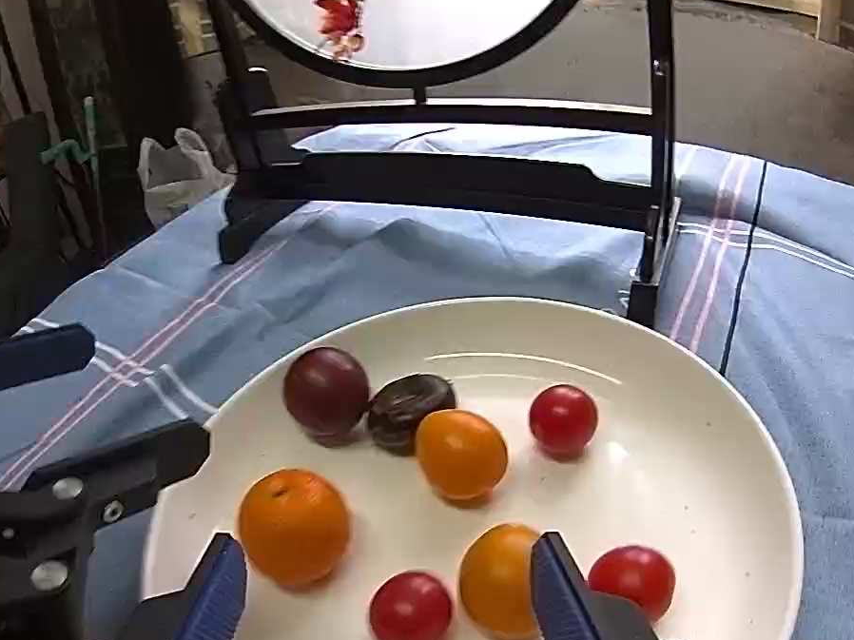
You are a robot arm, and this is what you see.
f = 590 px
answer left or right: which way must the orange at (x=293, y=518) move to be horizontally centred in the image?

right

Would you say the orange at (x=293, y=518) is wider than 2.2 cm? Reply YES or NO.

YES

